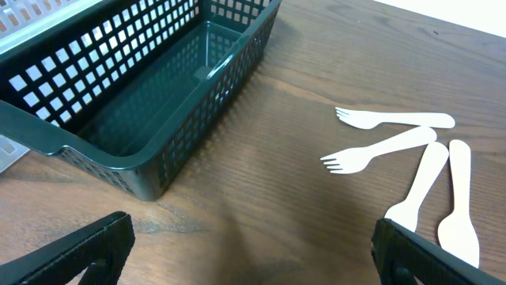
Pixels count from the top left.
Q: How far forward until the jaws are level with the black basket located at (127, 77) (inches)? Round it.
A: About 8 inches
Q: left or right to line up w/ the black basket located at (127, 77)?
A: Left
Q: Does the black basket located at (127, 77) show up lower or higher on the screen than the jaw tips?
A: Higher
